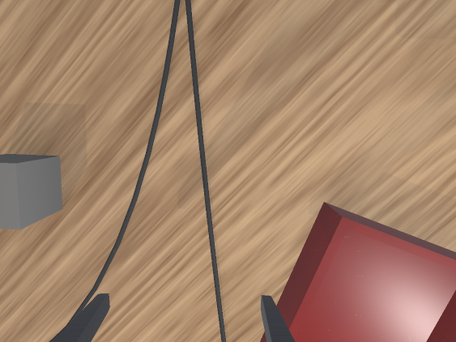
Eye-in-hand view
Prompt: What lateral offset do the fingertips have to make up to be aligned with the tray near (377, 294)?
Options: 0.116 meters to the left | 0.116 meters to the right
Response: 0.116 meters to the right

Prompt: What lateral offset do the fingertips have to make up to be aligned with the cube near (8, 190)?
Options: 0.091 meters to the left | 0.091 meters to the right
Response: 0.091 meters to the left

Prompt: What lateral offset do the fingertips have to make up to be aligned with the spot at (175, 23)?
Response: 0.009 meters to the left

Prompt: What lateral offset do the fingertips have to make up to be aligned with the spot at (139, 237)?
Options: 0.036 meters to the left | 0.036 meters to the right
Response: 0.036 meters to the left

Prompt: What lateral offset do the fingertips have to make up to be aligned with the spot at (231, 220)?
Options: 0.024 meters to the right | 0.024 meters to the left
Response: 0.024 meters to the right

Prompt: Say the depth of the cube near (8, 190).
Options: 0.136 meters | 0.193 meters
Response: 0.136 meters

